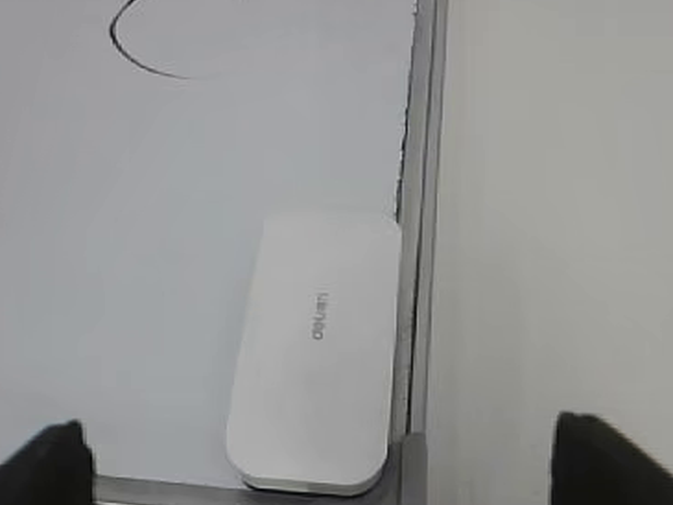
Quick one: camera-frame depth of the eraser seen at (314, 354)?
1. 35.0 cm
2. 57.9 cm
1.
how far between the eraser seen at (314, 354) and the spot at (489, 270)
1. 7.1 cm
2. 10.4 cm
2.
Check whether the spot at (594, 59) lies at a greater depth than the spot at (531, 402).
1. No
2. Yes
2.
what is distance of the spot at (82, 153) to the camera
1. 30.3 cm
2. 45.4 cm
2.
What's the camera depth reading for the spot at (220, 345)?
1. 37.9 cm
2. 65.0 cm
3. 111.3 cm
1.
